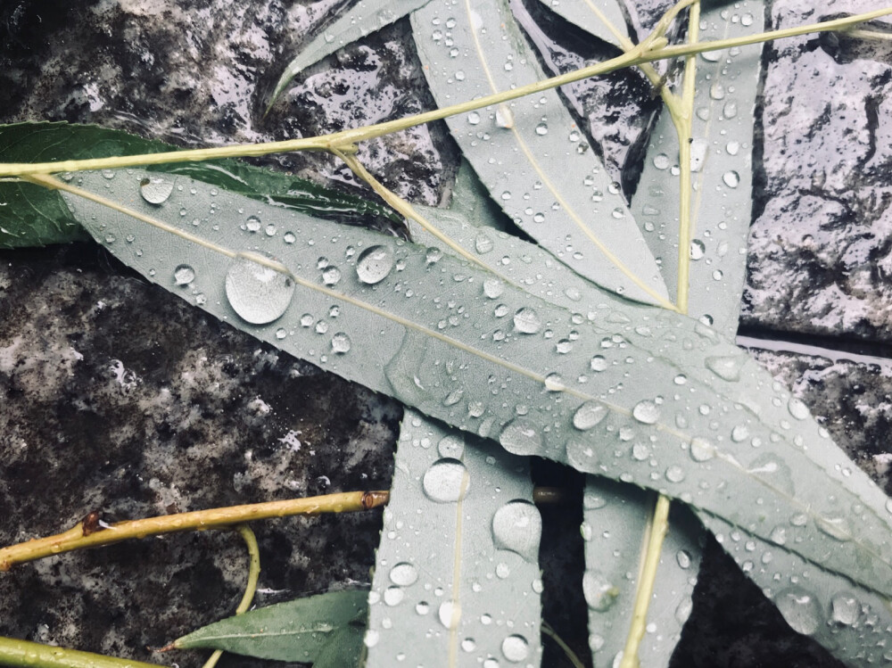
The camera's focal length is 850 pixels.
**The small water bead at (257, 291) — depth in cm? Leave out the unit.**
8.1

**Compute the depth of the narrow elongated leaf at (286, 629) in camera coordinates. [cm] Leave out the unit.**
8.2

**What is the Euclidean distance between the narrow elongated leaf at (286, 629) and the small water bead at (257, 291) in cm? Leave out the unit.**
3.3

